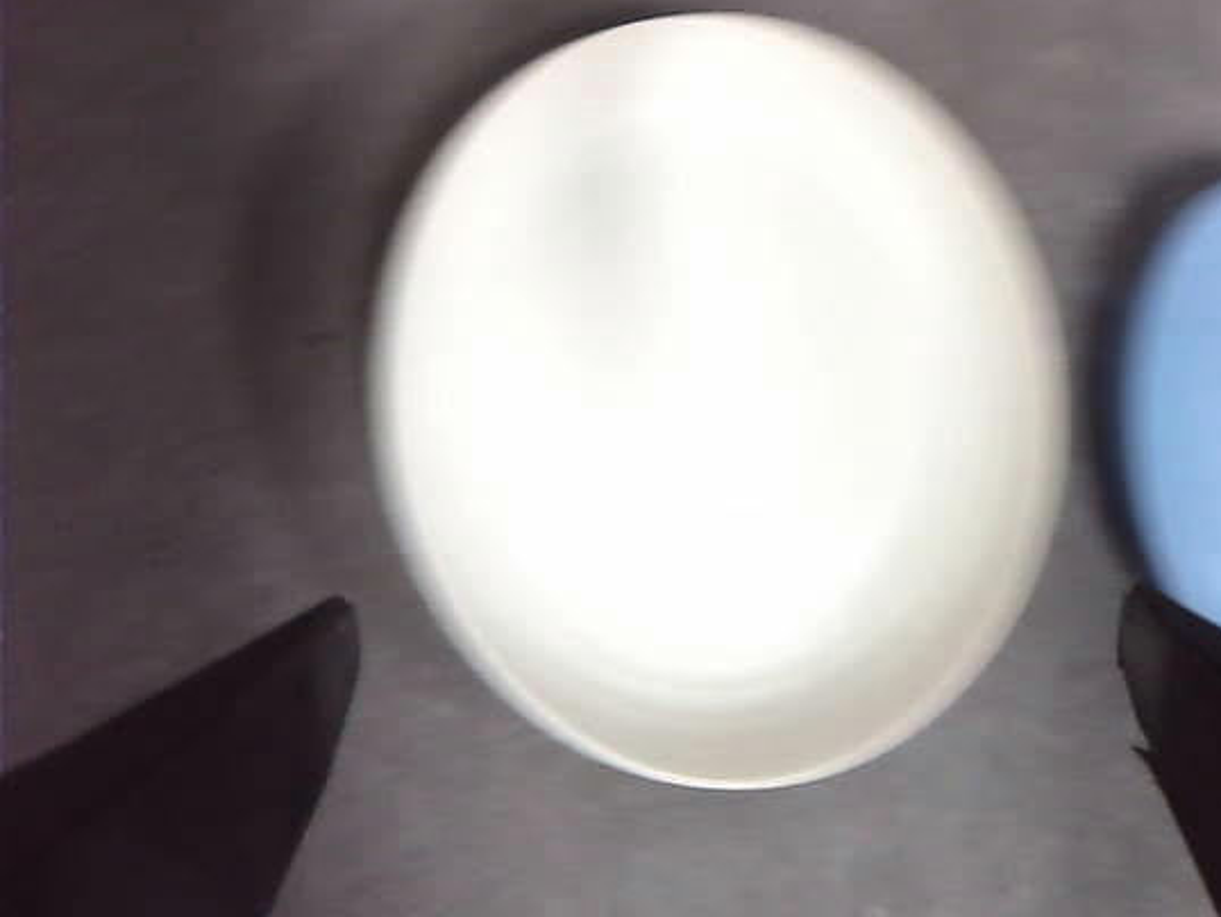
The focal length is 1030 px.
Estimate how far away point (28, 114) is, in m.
0.216
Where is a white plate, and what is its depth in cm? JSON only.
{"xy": [718, 362], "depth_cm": 29.2}
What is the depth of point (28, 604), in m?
0.211
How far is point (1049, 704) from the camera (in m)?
0.345
